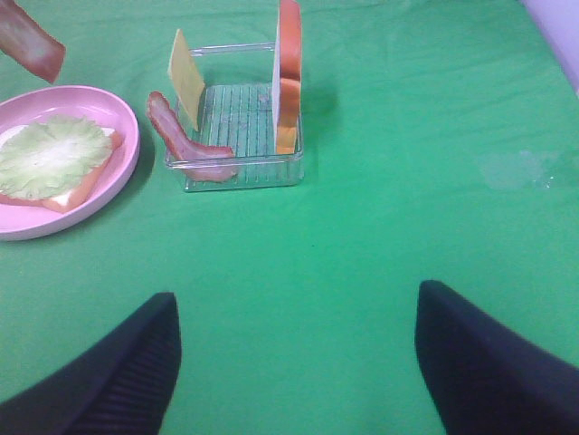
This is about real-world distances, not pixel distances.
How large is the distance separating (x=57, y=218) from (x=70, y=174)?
0.059 meters

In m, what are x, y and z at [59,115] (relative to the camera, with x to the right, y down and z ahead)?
(-0.258, -0.096, 0.512)

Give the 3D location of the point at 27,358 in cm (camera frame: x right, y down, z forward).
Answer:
(-20.9, 12.6, 36.5)

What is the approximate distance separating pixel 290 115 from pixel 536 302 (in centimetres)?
26.7

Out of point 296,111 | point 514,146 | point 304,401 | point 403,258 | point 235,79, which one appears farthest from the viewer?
point 235,79

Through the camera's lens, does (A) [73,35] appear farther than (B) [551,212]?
Yes

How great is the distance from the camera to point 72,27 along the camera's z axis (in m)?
0.675

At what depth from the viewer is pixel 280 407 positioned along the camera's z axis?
0.331 m

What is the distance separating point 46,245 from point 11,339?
3.62 inches

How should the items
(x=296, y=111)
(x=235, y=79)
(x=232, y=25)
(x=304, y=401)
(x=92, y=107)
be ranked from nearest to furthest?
(x=304, y=401) < (x=296, y=111) < (x=92, y=107) < (x=235, y=79) < (x=232, y=25)

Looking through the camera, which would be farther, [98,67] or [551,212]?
[98,67]

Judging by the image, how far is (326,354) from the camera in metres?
0.353

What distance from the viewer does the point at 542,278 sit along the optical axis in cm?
38.2

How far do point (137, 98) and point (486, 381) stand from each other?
0.554 metres

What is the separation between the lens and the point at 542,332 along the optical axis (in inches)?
13.96

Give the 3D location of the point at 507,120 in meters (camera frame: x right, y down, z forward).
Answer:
(0.240, -0.088, 0.503)

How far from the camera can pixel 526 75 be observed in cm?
54.9

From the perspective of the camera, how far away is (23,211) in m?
0.452

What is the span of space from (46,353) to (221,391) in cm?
14.8

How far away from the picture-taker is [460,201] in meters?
0.438

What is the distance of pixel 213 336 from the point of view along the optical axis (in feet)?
1.204

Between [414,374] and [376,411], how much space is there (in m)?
0.040

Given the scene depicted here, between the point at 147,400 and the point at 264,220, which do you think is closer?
the point at 147,400
